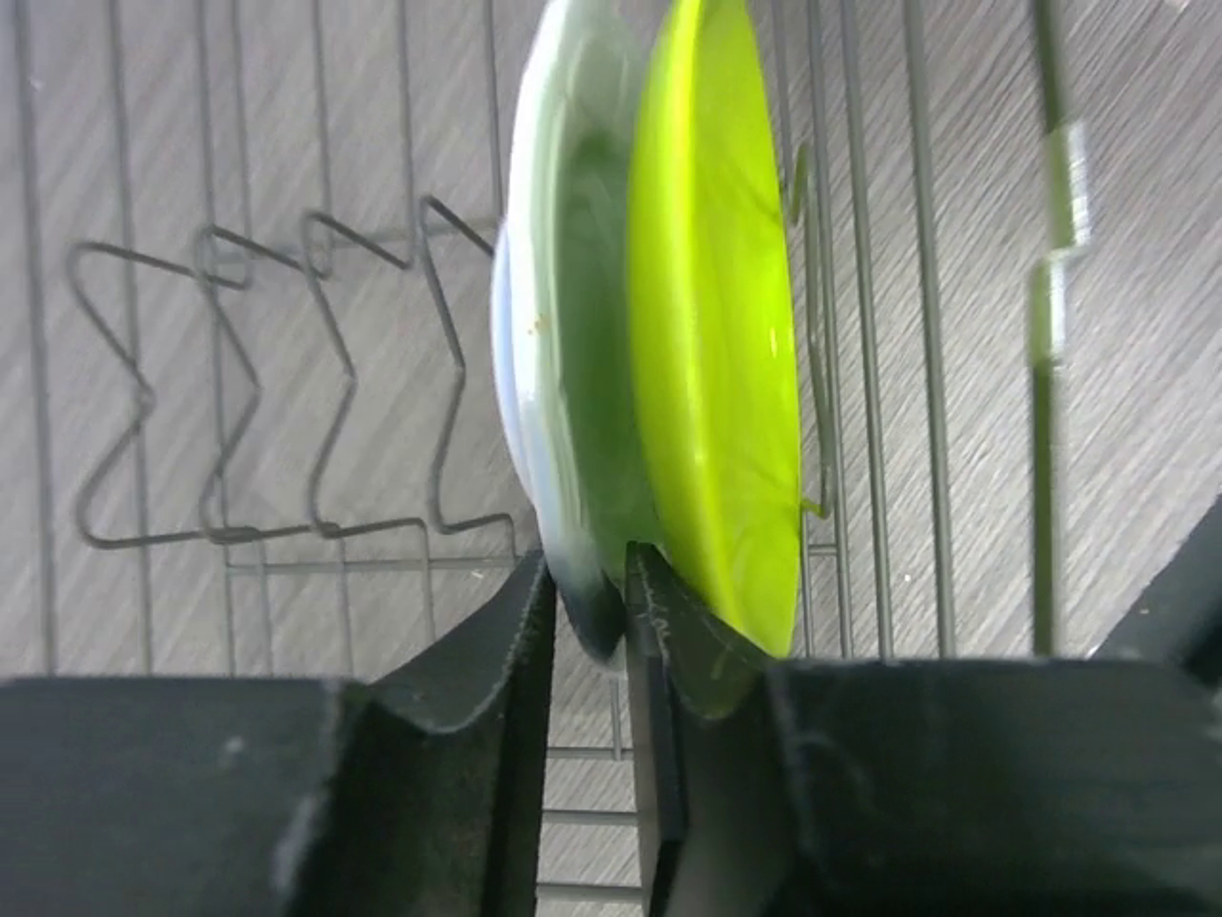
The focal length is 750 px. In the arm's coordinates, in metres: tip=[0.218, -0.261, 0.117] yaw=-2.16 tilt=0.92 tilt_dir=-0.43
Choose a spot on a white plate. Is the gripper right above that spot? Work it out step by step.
White plate: pixel (562, 339)
Spot straight below the gripper: (596, 554)
Gap right in the image ~ 0.001 m
Gap up in the image ~ 0.036 m
Image right, in the arm's axes = (cos(yaw), sin(yaw)) = (cos(-2.16), sin(-2.16)) = (-0.556, -0.831)
Image up, in the arm's axes = (-sin(yaw), cos(yaw)) = (0.831, -0.556)
Move = gap right * image right + gap up * image up = 0.001 * (-0.556, -0.831) + 0.036 * (0.831, -0.556) = (0.029, -0.021) m
Target = tip + move = (0.218, -0.261) + (0.029, -0.021) = (0.247, -0.282) m
Distance to move = sqrt(0.029**2 + (-0.021)**2) = 0.036 m
Lined up (within 0.02 m)? 0.036 >= 0.02, so no
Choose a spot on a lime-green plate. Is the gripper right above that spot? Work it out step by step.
Lime-green plate: pixel (684, 157)
Spot straight below the gripper: (596, 554)
Gap right in the image ~ 0.019 m
Gap up in the image ~ 0.068 m
Image right, in the arm's axes = (cos(yaw), sin(yaw)) = (cos(-2.16), sin(-2.16)) = (-0.556, -0.831)
Image up, in the arm's axes = (-sin(yaw), cos(yaw)) = (0.831, -0.556)
Move = gap right * image right + gap up * image up = 0.019 * (-0.556, -0.831) + 0.068 * (0.831, -0.556) = (0.046, -0.054) m
Target = tip + move = (0.218, -0.261) + (0.046, -0.054) = (0.264, -0.315) m
Distance to move = sqrt(0.046**2 + (-0.054)**2) = 0.071 m
Lined up (within 0.02 m)? 0.071 >= 0.02, so no
